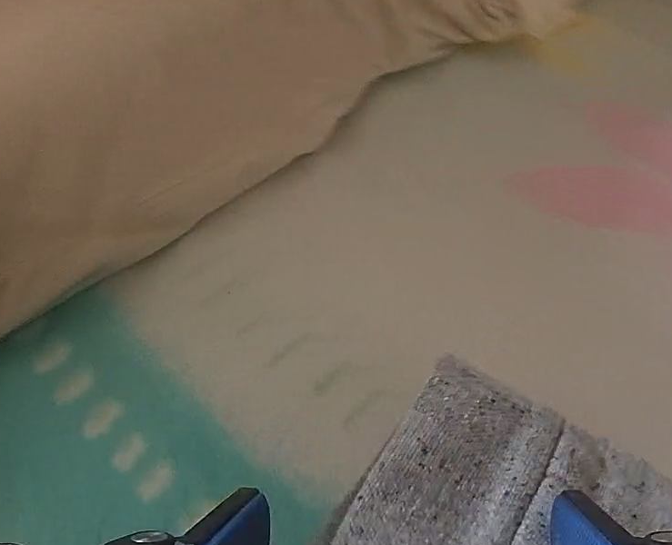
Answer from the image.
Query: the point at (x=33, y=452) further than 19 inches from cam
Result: No
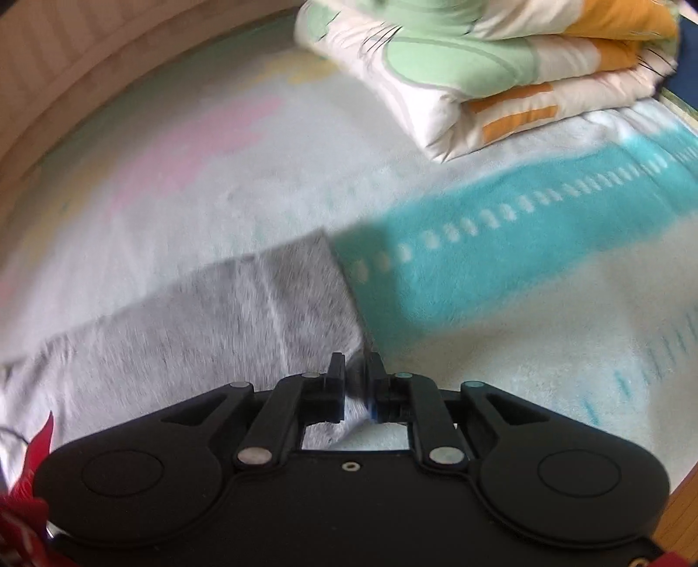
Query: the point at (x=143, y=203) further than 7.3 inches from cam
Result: Yes
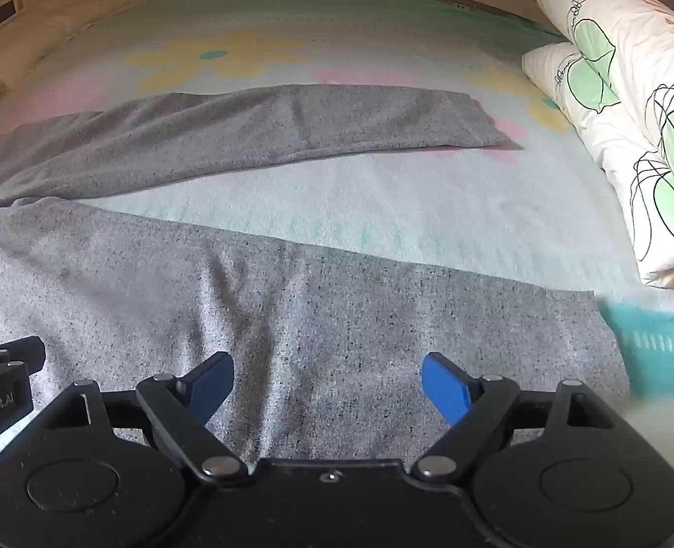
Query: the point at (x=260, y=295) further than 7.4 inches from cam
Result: Yes
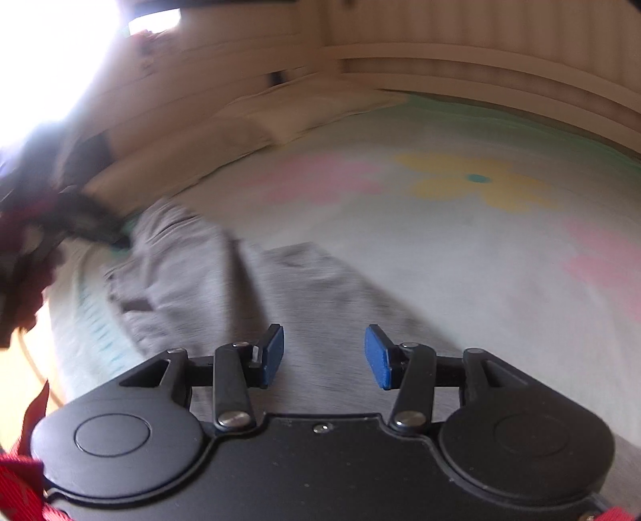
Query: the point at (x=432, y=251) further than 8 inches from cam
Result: Yes
